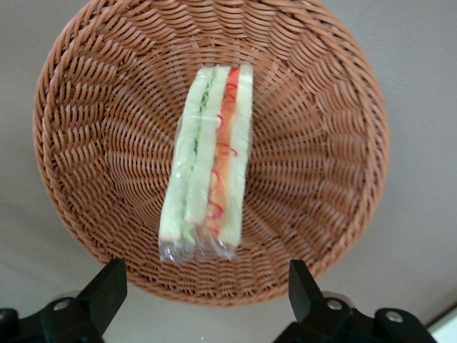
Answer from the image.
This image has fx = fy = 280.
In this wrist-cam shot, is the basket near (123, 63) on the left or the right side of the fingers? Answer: left
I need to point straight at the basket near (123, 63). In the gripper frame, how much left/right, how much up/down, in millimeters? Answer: left 82 mm, up 135 mm
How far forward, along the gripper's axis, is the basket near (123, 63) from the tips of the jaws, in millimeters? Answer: 104 mm
